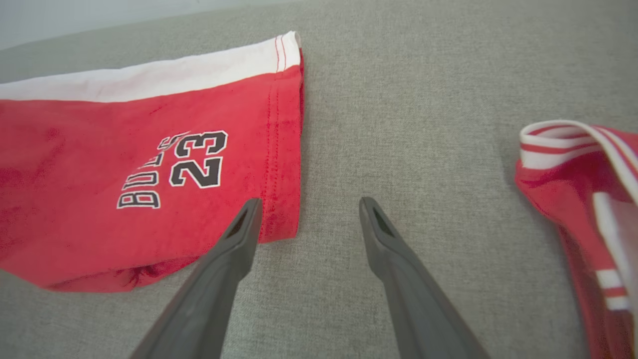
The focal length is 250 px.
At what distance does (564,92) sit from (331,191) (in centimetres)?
16.0

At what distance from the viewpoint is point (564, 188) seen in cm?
10.8

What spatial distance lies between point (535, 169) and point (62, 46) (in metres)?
0.477

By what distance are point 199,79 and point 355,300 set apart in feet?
0.568

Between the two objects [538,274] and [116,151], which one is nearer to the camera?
[538,274]

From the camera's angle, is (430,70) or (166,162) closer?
(166,162)

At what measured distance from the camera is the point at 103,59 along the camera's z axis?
0.782 feet

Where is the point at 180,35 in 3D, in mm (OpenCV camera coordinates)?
(-137, -143, 237)

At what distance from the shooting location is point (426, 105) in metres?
0.154

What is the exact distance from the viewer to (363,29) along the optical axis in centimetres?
19.8

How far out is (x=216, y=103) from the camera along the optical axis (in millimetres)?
156

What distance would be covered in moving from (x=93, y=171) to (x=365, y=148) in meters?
0.172

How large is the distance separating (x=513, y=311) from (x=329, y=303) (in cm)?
8.4

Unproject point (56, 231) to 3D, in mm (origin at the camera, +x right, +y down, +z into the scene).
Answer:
(-144, 29, 127)

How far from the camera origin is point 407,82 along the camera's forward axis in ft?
0.541

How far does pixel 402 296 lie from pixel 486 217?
0.279 ft

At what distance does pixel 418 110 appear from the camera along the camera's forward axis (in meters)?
0.153

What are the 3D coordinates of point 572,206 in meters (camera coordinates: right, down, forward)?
(0.112, 0.012, 0.103)

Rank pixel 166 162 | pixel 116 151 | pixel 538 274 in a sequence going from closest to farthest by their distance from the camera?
pixel 538 274, pixel 166 162, pixel 116 151

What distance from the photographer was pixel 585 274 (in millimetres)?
100

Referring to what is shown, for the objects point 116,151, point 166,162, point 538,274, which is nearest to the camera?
point 538,274

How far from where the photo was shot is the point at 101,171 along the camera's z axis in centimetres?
15.1

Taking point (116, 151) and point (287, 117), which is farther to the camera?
point (116, 151)
